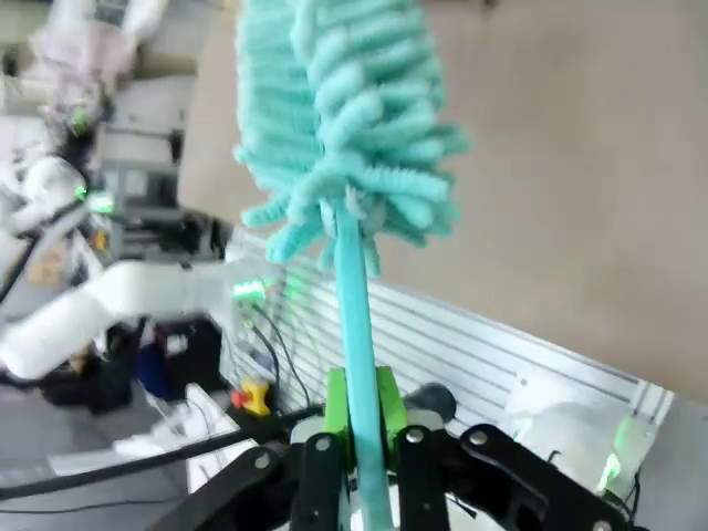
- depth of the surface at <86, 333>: 700 millimeters
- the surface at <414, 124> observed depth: 123 millimeters
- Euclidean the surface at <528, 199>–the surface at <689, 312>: 220 millimeters
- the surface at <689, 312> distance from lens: 281 millimeters
